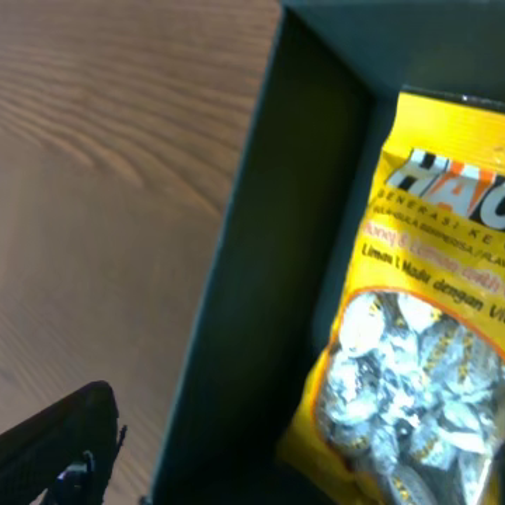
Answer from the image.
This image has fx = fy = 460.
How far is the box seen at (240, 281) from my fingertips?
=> 7.3 cm
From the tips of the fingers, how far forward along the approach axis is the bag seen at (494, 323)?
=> 4.8 cm
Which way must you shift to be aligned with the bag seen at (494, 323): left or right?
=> right
